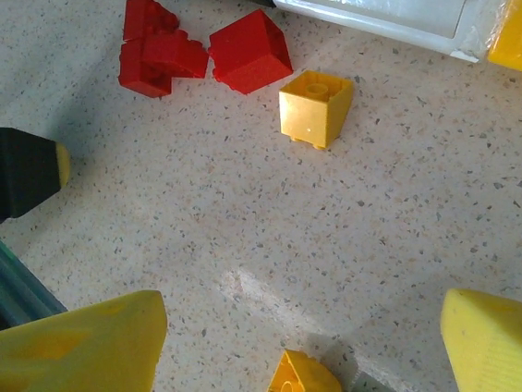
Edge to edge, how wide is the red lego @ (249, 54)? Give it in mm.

49 mm.

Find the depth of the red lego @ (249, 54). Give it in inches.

8.4 in.

